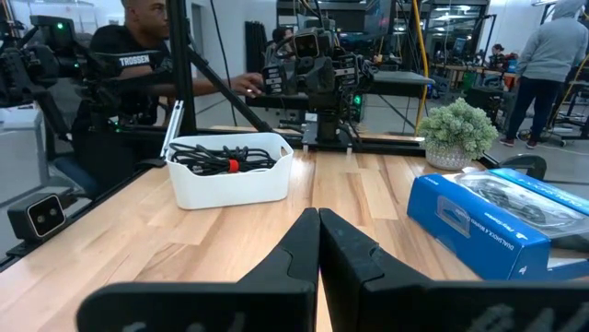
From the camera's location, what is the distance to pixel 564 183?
2458mm

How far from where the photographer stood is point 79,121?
2.584ft

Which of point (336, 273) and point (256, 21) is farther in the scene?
point (256, 21)

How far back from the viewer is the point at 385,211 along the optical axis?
0.472 meters

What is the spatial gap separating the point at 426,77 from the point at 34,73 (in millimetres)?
1189

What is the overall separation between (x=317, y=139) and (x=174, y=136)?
34.4 centimetres

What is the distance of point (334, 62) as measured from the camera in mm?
573

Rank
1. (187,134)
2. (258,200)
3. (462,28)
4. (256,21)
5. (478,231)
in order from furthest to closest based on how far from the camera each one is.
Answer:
1. (256,21)
2. (462,28)
3. (187,134)
4. (258,200)
5. (478,231)

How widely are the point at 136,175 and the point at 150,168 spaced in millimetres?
39

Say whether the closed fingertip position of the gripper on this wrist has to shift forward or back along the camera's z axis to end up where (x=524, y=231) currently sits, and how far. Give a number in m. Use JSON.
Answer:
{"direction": "forward", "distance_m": 0.198}

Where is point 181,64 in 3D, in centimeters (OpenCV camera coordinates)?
(-26.2, -24.4, 69.6)

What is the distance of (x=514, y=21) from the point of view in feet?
13.488

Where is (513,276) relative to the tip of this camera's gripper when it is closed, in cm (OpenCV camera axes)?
(22.0, 9.4, 19.7)

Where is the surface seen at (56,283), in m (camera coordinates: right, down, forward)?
(-0.258, 0.126, 0.321)

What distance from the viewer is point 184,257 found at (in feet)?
1.197

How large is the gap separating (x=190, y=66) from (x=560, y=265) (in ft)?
2.477

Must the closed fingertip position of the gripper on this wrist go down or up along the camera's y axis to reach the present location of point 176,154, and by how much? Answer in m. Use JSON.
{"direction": "up", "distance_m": 0.039}

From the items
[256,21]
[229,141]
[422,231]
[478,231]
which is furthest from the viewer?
[256,21]

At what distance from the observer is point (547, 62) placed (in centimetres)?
286.7

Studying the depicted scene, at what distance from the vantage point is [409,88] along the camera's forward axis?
110.0 centimetres

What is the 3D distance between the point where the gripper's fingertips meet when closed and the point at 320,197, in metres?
0.406

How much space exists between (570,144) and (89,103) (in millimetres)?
4641

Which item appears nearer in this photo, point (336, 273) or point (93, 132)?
point (336, 273)

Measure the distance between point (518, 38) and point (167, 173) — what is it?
524.5 cm

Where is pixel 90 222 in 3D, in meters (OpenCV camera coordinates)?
(-0.293, 0.079, 0.426)

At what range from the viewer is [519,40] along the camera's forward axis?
411.4 centimetres

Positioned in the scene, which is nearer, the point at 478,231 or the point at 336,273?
the point at 336,273
